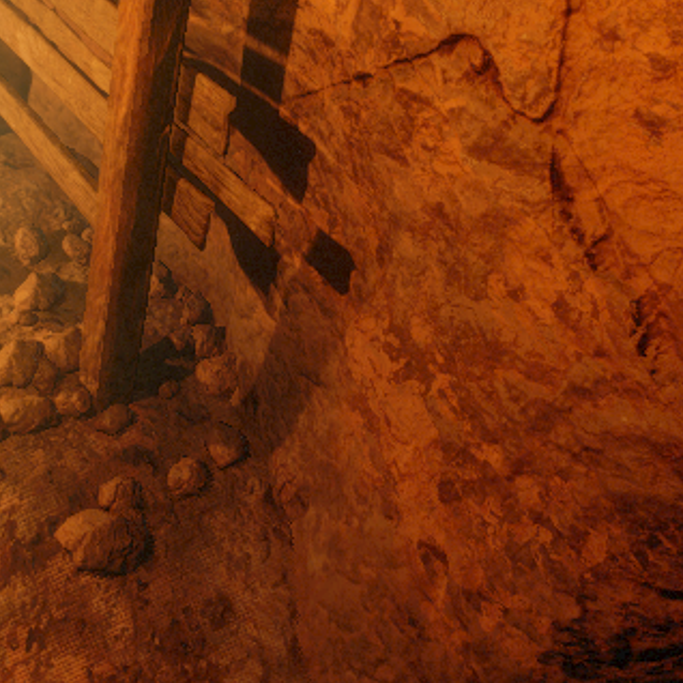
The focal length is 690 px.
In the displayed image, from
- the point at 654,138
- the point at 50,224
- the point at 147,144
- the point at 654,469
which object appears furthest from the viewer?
the point at 50,224

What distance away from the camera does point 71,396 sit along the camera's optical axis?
139 inches

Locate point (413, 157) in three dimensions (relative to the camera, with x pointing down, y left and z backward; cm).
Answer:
(-68, -25, -251)

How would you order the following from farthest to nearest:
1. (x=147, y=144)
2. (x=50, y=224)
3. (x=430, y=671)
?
(x=50, y=224) > (x=430, y=671) > (x=147, y=144)

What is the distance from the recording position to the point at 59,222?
15.3 ft

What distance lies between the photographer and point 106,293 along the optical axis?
3.15 m

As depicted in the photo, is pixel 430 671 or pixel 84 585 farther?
pixel 84 585

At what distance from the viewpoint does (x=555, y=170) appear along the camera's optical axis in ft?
6.90

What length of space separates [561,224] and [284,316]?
1.69 m

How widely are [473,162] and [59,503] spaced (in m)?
2.48

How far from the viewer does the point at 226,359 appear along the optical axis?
4079 mm

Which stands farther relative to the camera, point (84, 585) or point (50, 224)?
point (50, 224)

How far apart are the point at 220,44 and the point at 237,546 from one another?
2.44 meters

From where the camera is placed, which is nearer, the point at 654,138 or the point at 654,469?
the point at 654,138

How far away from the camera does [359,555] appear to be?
3.03 metres

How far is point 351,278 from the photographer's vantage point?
122 inches

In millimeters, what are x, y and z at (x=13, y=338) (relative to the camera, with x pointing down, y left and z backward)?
(-13, 1924, -3824)

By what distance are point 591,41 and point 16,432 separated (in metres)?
3.01

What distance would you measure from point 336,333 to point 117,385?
124 centimetres

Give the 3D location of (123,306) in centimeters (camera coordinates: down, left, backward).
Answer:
(-17, 106, -321)

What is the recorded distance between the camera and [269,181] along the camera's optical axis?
3381 millimetres

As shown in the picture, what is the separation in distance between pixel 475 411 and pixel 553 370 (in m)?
0.39

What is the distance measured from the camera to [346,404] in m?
3.22
